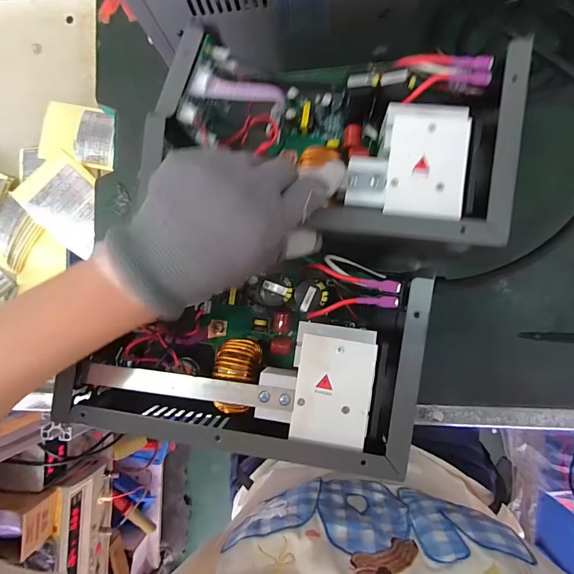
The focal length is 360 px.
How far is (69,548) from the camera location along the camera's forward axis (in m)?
0.68

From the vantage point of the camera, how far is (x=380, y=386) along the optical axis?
24.7 cm

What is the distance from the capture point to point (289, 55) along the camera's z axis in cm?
39.1

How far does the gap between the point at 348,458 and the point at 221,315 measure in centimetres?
16.6

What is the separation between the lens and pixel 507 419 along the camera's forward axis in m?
0.38

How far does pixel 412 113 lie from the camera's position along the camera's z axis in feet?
0.83

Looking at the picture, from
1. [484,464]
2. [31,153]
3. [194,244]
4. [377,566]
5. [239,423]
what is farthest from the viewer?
[31,153]

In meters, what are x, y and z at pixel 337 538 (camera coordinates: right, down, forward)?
(0.036, 0.180, 0.254)

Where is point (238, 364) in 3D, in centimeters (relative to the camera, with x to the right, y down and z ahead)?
(-3.7, 5.9, 27.4)

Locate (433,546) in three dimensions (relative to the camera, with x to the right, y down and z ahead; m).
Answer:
(0.103, 0.182, 0.249)

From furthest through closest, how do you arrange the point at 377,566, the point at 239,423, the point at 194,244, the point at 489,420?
the point at 489,420
the point at 239,423
the point at 377,566
the point at 194,244

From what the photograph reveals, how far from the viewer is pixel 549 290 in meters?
0.38

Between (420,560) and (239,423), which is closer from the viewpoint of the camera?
(420,560)

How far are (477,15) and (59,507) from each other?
3.241 ft

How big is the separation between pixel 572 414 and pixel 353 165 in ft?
1.15

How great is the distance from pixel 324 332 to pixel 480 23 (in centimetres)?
39.0

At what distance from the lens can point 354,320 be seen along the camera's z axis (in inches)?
10.76

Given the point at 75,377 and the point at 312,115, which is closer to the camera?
the point at 75,377

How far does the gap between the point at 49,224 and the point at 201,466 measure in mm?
1033

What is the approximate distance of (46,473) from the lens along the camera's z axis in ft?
2.19

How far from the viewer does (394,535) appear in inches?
10.58

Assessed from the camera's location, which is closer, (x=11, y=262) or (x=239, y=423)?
(x=239, y=423)

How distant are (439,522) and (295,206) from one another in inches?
10.13
